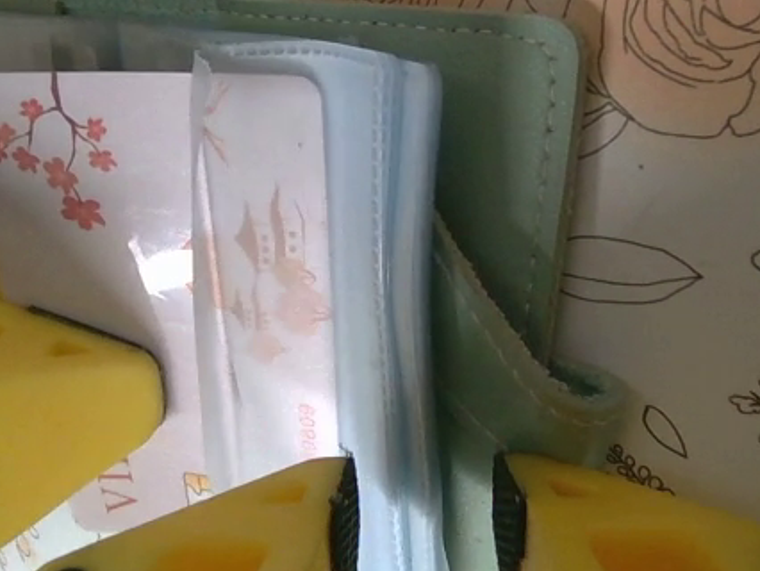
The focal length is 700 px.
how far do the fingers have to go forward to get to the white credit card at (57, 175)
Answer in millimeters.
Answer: 26 mm
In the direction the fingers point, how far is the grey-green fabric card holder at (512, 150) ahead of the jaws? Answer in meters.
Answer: 0.009 m
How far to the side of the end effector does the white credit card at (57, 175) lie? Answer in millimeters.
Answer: left: 54 mm
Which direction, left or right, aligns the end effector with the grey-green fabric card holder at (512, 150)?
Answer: right
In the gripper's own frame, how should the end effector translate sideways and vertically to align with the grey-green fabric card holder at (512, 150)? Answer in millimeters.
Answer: right: 10 mm, up: 44 mm
